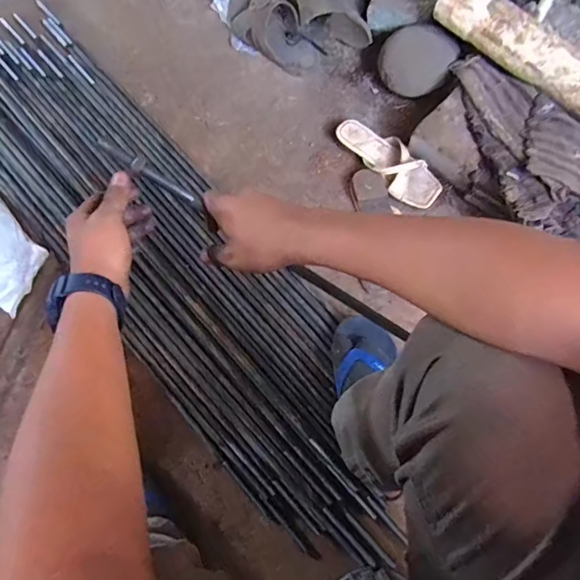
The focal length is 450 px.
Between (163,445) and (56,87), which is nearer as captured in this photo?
(163,445)

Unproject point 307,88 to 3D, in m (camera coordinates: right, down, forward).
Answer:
(0.039, -0.444, 0.987)

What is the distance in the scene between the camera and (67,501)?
0.22 meters

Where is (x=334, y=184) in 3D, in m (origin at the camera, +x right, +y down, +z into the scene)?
(0.089, -0.211, 0.894)

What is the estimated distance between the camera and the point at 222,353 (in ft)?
2.45

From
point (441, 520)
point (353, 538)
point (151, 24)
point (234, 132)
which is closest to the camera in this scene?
point (441, 520)

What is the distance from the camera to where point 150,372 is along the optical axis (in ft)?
2.46

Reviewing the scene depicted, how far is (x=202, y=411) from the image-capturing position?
2.382ft

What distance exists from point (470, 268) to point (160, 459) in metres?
0.61

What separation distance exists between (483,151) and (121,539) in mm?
838

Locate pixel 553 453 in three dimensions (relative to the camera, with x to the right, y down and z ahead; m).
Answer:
(0.157, 0.097, 0.267)

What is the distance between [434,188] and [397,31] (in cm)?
38.1

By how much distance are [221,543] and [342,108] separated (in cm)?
86.2

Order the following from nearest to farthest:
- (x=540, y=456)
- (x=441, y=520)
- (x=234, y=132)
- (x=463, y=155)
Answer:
(x=540, y=456) < (x=441, y=520) < (x=463, y=155) < (x=234, y=132)

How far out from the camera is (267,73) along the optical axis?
3.277ft

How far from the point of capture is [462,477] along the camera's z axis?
0.962 feet

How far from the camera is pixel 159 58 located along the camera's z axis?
3.366 ft

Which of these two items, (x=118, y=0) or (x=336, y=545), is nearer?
(x=336, y=545)

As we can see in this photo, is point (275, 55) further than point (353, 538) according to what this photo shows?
Yes

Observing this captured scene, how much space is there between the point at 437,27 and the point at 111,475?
3.478ft

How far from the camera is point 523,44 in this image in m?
0.84

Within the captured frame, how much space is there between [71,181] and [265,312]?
46.0 centimetres

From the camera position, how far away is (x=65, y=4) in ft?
3.50
